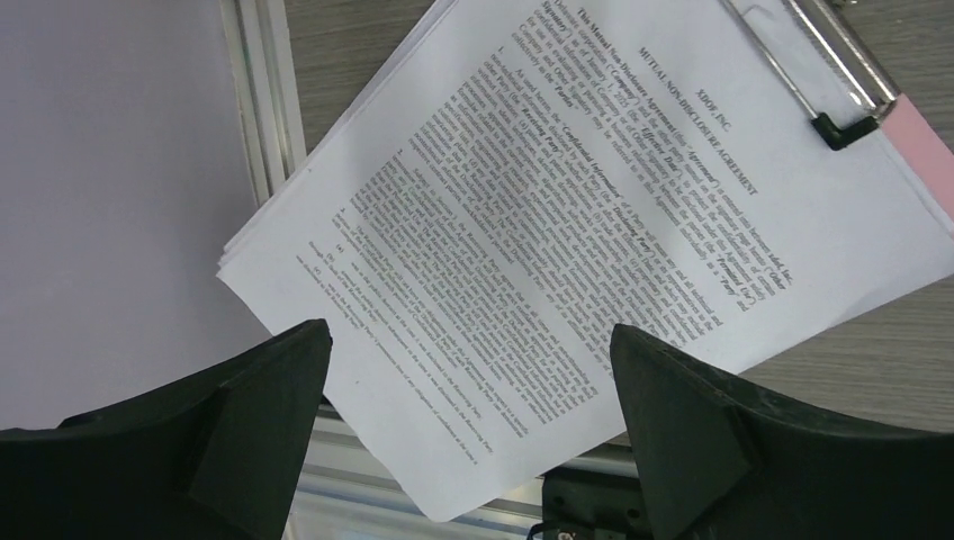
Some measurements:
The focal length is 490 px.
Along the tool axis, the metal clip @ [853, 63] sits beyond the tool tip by 91 mm.
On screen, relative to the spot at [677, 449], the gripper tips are higher.
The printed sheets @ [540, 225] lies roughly 101 mm from the fingertips.
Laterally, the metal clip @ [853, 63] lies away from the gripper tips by 143 mm right.
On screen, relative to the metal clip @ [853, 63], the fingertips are lower.
